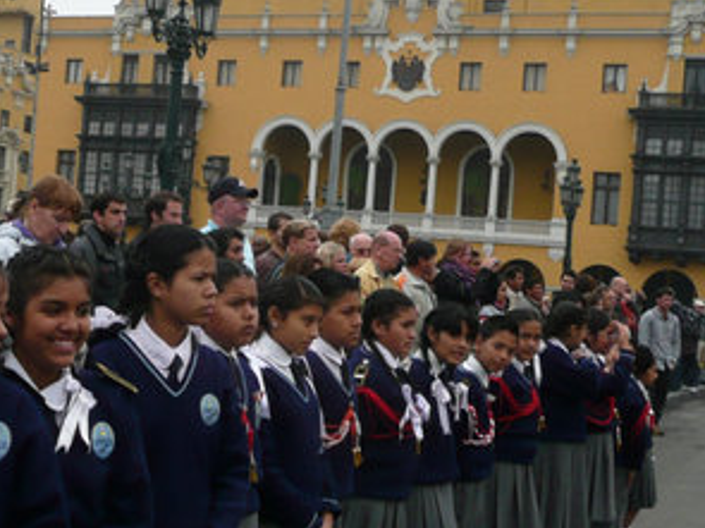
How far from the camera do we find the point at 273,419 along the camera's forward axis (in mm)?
4234

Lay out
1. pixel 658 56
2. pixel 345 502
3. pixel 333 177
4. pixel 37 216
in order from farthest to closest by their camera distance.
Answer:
1. pixel 658 56
2. pixel 333 177
3. pixel 37 216
4. pixel 345 502

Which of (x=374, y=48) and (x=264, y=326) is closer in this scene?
(x=264, y=326)

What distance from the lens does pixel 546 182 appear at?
4807 centimetres

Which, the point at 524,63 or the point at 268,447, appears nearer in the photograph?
the point at 268,447

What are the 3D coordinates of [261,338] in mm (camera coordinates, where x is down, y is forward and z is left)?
(280, 4488, 347)

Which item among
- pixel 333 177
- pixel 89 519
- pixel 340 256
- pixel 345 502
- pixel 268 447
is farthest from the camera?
pixel 333 177

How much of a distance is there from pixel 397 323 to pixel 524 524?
6.09ft

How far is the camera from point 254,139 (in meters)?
49.5

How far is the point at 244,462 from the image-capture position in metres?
3.72

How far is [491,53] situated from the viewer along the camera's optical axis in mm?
47076

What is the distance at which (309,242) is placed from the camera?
24.7 ft

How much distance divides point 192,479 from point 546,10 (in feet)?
150

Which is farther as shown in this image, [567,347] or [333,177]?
[333,177]

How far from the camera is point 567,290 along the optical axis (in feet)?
39.1

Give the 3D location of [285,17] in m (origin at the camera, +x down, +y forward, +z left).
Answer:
(-10.30, 49.13, 2.81)

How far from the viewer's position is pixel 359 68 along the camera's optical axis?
159ft

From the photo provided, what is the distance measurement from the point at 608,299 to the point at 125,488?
8.52 meters

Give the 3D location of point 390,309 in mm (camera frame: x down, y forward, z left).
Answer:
(200, 5268, -167)

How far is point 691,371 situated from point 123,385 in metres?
21.3

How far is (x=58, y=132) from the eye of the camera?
175 feet

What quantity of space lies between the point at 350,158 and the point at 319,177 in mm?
1603

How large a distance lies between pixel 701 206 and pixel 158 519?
4321cm
